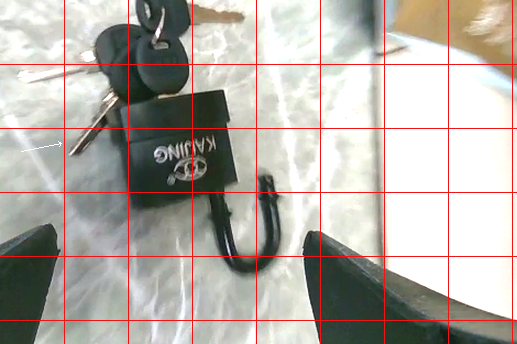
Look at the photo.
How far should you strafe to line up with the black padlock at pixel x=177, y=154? 0.3cm left.
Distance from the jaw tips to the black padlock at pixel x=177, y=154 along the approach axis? 5.5cm.
